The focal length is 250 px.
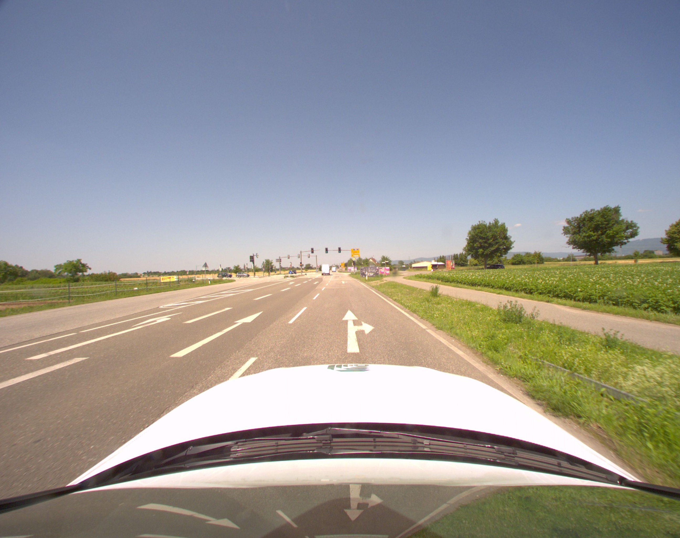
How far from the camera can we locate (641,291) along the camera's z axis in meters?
9.23

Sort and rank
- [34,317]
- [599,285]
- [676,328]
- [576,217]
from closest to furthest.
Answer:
[676,328]
[34,317]
[599,285]
[576,217]

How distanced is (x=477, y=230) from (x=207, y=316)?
58.9 metres

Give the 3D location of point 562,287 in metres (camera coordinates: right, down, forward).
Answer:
(10.61, 0.96, 12.41)

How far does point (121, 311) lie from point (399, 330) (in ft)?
37.7

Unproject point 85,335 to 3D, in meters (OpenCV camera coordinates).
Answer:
(-6.29, 1.64, 6.18)

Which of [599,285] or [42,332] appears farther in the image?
[599,285]

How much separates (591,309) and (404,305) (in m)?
6.44

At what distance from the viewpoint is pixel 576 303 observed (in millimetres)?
9746

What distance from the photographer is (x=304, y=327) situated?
6722 mm

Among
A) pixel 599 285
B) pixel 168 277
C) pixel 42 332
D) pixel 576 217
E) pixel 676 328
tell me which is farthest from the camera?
pixel 576 217

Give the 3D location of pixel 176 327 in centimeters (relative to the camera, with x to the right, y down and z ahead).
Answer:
(-465, 164, 702)

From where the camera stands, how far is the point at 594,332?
560 cm

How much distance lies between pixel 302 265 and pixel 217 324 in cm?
5939

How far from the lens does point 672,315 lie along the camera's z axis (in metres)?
6.96

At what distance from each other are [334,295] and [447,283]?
11938 millimetres

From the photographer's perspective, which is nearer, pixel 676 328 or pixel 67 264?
pixel 676 328

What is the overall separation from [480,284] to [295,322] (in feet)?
56.5

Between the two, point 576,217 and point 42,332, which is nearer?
point 42,332

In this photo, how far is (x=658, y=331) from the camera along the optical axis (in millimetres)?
5934

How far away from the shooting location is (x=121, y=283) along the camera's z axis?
59849mm

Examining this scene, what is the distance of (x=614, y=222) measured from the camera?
51502 mm

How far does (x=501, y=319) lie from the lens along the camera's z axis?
680 cm
